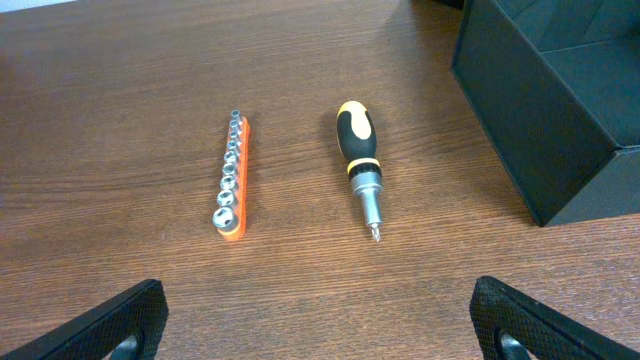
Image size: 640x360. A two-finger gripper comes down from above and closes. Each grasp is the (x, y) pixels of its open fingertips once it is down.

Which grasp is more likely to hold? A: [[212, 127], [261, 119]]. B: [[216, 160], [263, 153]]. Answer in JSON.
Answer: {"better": "B", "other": "off_balance"}

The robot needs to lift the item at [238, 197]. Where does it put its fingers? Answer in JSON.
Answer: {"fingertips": [[217, 174], [258, 169]]}

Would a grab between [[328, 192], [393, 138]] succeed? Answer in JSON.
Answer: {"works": true}

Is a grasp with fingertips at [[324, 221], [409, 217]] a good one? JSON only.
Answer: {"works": false, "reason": "off_balance"}

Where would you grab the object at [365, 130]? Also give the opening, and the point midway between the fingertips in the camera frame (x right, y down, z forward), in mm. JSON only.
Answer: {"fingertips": [[333, 175], [392, 166]], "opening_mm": 46, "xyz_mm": [33, -8, 253]}

